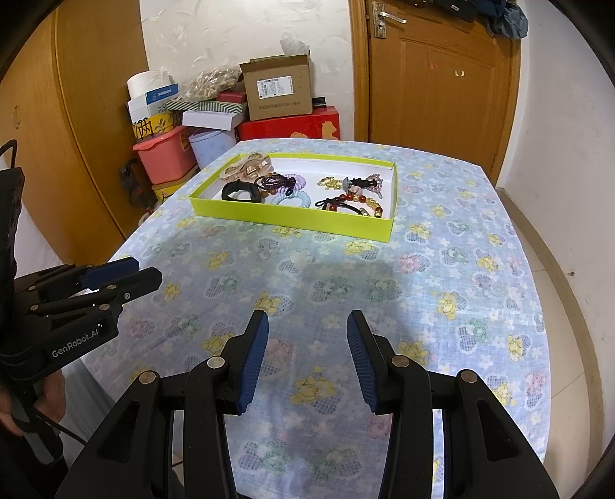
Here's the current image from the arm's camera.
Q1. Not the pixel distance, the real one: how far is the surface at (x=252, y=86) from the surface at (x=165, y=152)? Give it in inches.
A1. 16.4 inches

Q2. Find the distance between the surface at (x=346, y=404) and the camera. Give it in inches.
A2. 5.7 inches

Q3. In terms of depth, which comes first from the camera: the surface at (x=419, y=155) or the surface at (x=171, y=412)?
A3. the surface at (x=171, y=412)

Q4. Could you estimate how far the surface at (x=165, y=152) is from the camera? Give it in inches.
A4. 29.0 inches

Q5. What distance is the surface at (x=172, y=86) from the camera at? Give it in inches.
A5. 28.1 inches

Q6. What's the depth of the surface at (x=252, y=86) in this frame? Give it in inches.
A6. 27.1 inches

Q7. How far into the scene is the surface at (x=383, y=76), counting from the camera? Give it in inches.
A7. 28.7 inches

